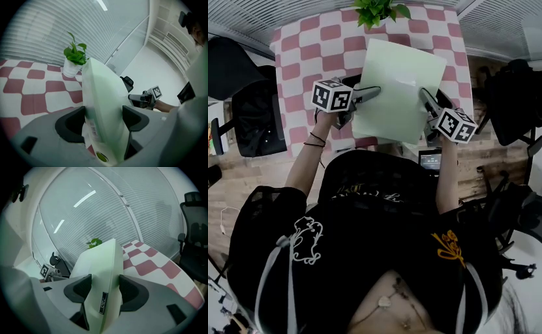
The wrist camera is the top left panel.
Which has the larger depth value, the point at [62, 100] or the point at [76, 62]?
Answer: point at [76, 62]
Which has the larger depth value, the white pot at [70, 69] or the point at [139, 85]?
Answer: point at [139, 85]
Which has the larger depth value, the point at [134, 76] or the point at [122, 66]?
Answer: point at [134, 76]
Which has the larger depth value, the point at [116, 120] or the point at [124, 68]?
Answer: point at [124, 68]
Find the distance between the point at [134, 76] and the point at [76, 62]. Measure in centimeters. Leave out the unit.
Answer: 174.1
